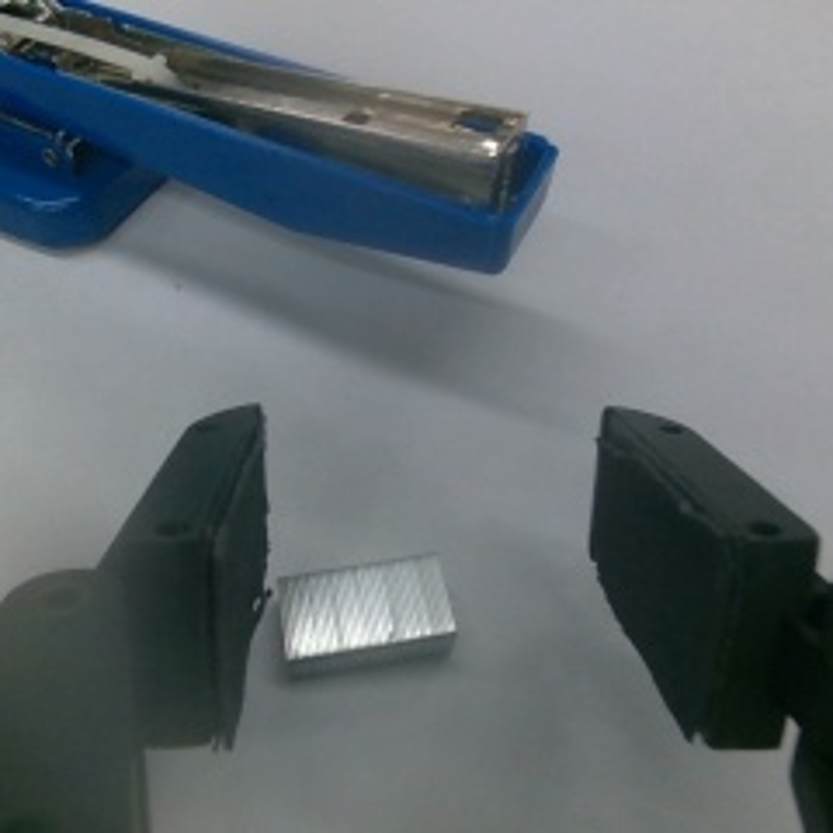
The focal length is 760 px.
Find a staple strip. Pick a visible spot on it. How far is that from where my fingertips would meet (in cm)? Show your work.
Where the fingertips would meet: at (422, 459), depth ≈ 11.2 cm
Staple strip: at (366, 612), depth ≈ 10.8 cm
Forward = object depth - fingertip depth = 10.8 - 11.2 = -0.4 cm
Right of the fingertips ≈ -0.8 cm
Down from the fingertips ≈ 2.2 cm
Distance = √(forward² + right² + down²) = √((-0.4)² + (-0.8)² + 2.2²) = 2.4 cm
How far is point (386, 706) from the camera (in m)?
0.107
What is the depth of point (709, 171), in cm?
17.8
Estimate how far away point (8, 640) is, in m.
0.060
